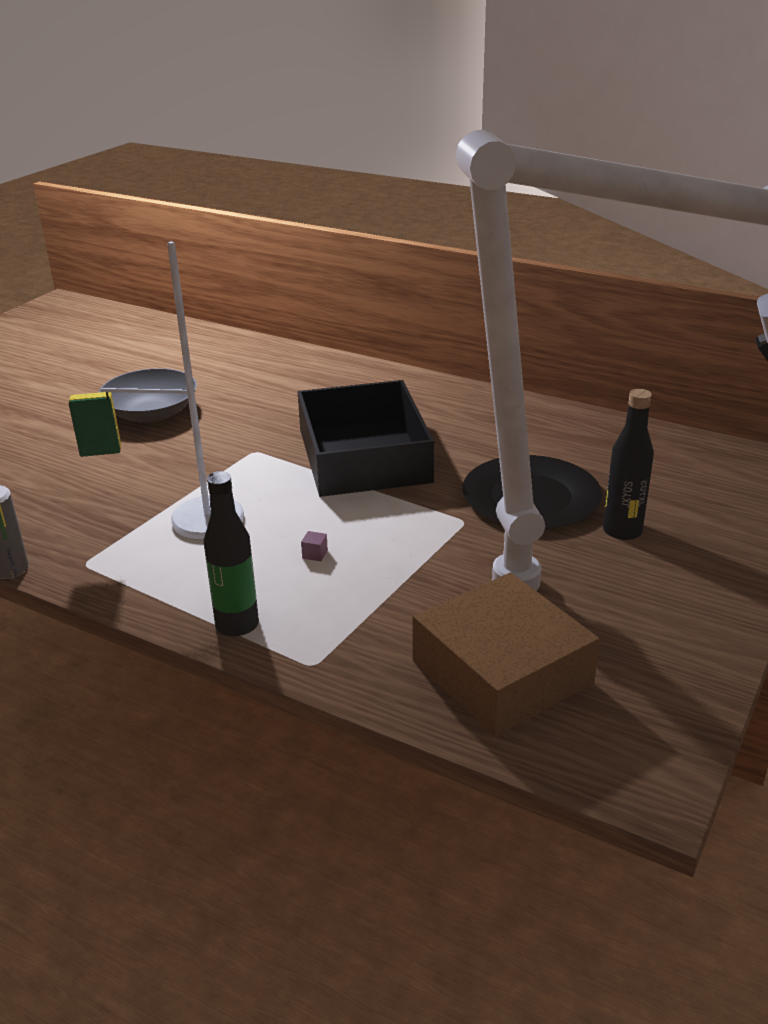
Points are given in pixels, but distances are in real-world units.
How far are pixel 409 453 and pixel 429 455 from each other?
0.034 metres

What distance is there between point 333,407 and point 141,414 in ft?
1.135

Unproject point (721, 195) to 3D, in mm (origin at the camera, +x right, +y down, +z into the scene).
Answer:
(384, -360, 1154)

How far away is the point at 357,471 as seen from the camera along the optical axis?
1644 mm

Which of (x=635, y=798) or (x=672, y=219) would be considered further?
(x=672, y=219)

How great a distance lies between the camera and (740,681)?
4.172 feet

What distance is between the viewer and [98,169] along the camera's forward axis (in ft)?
21.576

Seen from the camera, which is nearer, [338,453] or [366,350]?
[338,453]

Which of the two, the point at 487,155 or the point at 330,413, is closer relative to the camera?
the point at 487,155

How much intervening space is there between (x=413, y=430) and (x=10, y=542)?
2.271 ft

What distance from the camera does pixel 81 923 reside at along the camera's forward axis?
6.251 feet

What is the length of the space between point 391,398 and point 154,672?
105.3cm

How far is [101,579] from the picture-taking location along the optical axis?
1477 millimetres

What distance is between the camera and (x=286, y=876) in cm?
198.5

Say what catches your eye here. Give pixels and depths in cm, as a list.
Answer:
- bottle (630, 472): 147.4 cm

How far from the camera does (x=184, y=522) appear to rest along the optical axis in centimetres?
157.4

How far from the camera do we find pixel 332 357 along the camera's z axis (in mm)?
2117

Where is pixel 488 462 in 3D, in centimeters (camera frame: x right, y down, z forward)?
(17.6, -8.4, 171.2)
